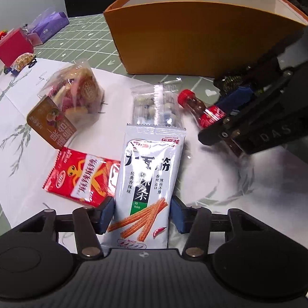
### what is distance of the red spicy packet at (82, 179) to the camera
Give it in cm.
18.5 cm.

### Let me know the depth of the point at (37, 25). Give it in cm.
42.5 cm.

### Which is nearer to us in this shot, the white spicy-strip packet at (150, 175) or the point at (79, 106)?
The white spicy-strip packet at (150, 175).

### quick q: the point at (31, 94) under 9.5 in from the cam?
No.

